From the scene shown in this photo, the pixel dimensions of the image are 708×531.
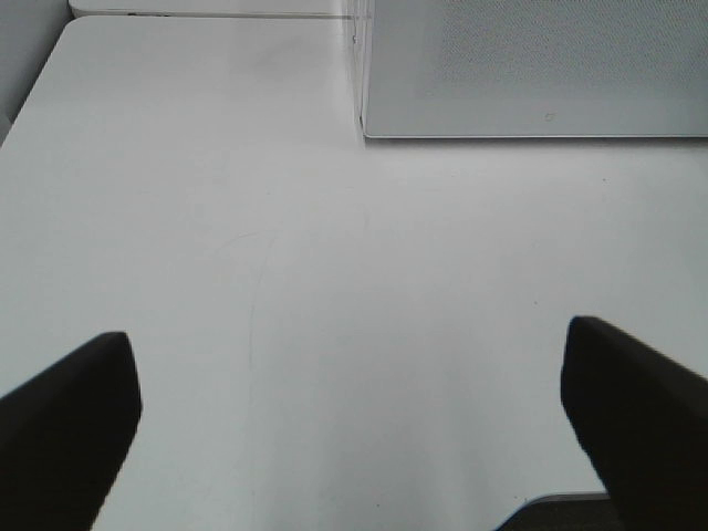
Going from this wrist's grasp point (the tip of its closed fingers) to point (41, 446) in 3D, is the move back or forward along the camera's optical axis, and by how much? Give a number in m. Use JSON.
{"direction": "back", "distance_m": 0.034}

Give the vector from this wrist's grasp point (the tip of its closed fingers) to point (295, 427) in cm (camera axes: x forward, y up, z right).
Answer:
(22.2, -8.5, -3.5)

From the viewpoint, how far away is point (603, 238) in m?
0.46

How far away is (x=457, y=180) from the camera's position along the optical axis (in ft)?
1.64

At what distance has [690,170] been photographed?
51.3 cm

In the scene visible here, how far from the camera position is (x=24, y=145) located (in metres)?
0.52

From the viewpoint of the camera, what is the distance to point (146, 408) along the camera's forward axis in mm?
348

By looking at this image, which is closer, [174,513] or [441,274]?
[174,513]

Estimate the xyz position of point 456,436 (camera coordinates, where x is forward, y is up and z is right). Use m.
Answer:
(0.342, -0.121, 0.065)

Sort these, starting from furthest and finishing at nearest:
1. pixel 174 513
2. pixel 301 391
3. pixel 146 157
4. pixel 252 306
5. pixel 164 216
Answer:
1. pixel 146 157
2. pixel 164 216
3. pixel 252 306
4. pixel 301 391
5. pixel 174 513

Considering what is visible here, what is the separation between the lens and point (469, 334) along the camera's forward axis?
1.283 ft

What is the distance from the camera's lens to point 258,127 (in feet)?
1.80

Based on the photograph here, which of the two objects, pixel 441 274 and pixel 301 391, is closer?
pixel 301 391

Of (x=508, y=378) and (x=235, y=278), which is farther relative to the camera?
(x=235, y=278)

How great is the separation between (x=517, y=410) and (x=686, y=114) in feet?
1.14

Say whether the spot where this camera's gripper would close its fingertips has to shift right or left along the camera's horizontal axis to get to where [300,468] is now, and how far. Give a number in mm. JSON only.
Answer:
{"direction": "left", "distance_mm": 31}

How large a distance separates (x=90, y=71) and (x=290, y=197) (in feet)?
1.01

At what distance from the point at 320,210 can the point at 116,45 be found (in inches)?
14.45

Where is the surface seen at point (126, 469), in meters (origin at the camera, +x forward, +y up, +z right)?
(0.323, -0.134, -0.132)

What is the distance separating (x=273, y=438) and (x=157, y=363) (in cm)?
9.7

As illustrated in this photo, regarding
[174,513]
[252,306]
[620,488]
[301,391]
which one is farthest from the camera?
[252,306]

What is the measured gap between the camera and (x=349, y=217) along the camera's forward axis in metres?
0.47

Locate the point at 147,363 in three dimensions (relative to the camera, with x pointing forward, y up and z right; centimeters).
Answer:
(37.0, -8.2, -13.7)

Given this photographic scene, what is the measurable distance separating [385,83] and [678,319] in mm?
294

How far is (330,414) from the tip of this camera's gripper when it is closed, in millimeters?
242

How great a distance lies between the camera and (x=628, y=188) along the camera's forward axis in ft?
1.63

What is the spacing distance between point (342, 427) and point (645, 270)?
270 millimetres
